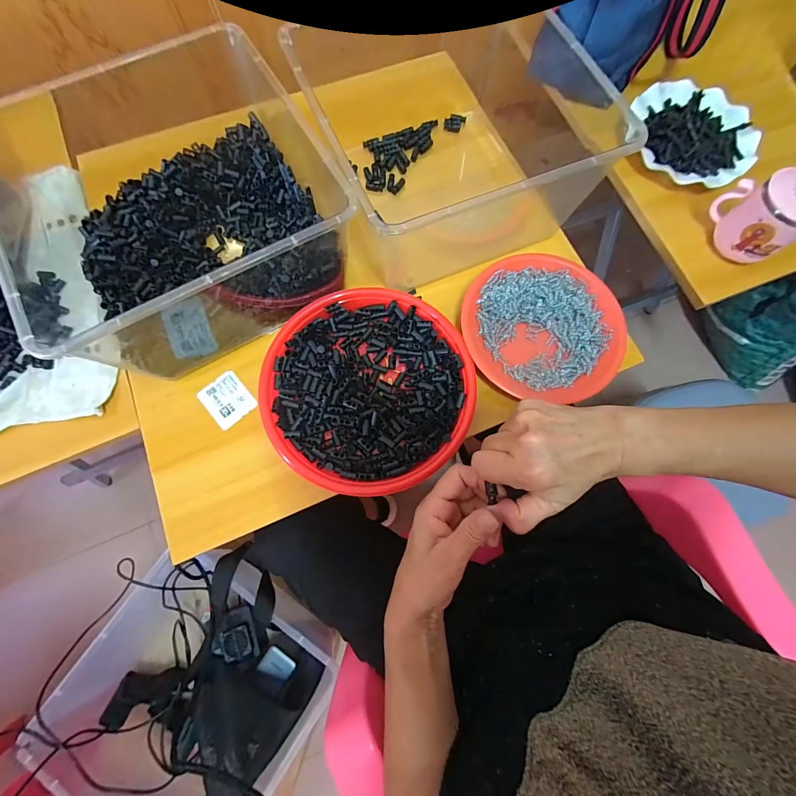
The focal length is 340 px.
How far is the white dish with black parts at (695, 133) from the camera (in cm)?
50.0
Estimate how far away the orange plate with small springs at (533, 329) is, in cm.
42.7
